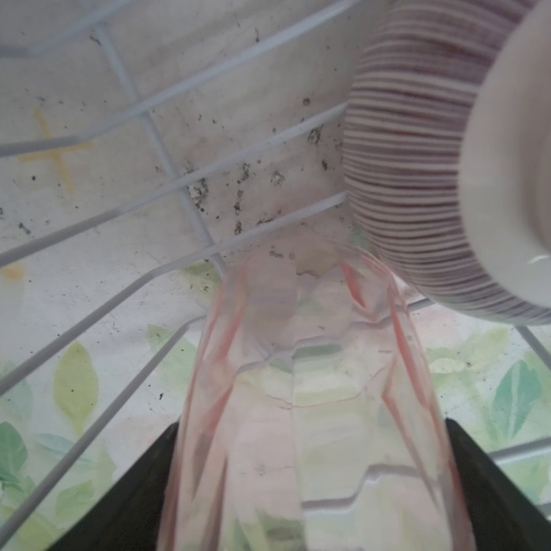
What is the two-direction offset between the gripper axis and the ribbed bowl near (407, 191), in cm? Answer in JSON. Count right and up as positive.
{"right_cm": 2.5, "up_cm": 6.8}
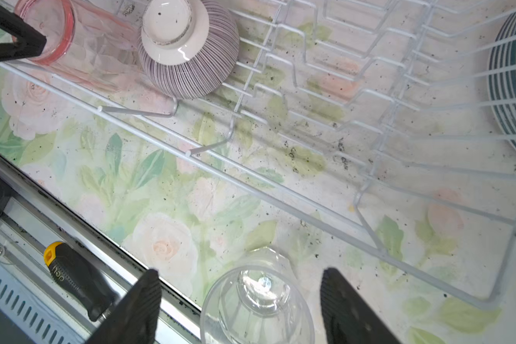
What is the two-direction offset between the gripper axis and the ribbed greyish-purple bowl near (188, 45), in cm? Answer in JSON. Positive means right and up.
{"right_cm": -4.5, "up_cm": 4.9}
